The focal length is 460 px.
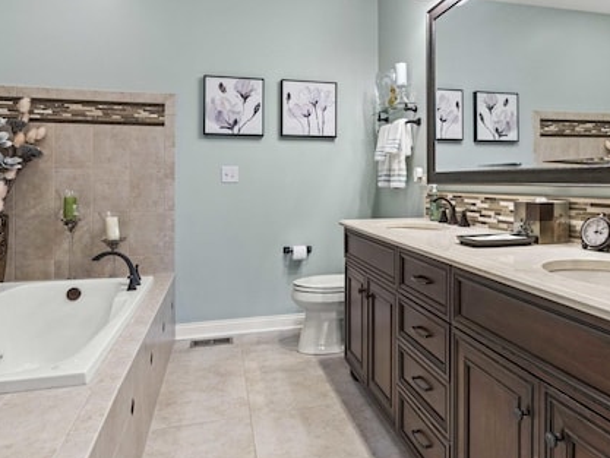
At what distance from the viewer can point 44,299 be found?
273 centimetres

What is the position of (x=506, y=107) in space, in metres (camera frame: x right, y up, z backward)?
(0.87, 0.52, -1.88)

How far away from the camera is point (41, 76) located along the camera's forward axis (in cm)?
302

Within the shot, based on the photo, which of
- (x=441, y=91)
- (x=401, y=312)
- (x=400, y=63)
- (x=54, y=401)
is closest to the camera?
(x=54, y=401)

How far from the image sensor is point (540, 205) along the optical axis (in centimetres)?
160

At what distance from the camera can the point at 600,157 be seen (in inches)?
56.5

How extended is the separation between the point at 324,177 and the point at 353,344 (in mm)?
1388

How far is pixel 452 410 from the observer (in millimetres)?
1392

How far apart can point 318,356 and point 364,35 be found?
2323 millimetres

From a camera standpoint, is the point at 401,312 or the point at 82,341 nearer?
the point at 401,312

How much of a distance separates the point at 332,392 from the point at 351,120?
195 centimetres

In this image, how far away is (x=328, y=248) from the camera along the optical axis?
347 cm

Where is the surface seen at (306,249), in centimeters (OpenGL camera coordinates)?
(2, -14, -339)

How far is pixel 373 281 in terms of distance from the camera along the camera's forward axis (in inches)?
81.4

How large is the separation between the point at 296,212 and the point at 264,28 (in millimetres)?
1336

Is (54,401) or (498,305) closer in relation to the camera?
(498,305)

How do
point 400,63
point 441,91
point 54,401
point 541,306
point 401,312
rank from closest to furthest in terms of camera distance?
point 541,306
point 54,401
point 401,312
point 441,91
point 400,63

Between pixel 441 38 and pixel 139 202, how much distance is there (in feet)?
7.12

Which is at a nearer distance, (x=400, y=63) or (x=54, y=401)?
(x=54, y=401)

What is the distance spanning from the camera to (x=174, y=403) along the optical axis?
2371 mm

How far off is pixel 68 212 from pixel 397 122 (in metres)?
2.11

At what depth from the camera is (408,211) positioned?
9.71 ft

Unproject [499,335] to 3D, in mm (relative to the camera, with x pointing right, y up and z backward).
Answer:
(501, -272, -1155)
